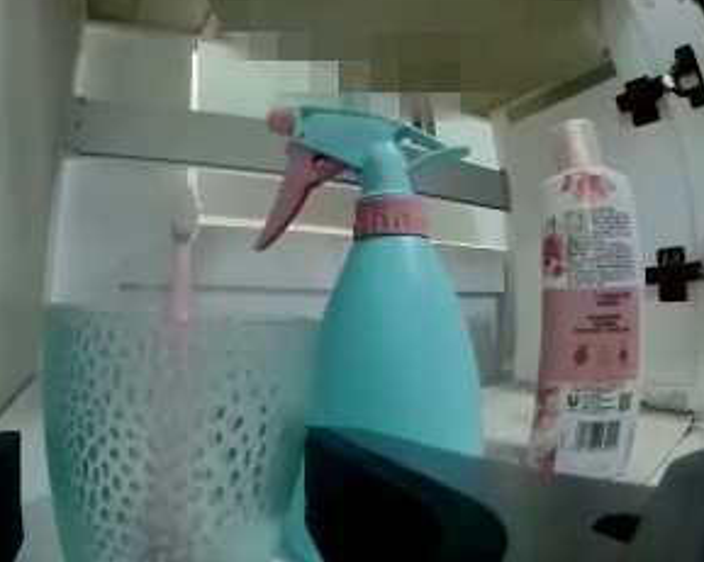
- the teal dimpled cup located at 166,468 camera depth: 0.05 m
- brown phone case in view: no
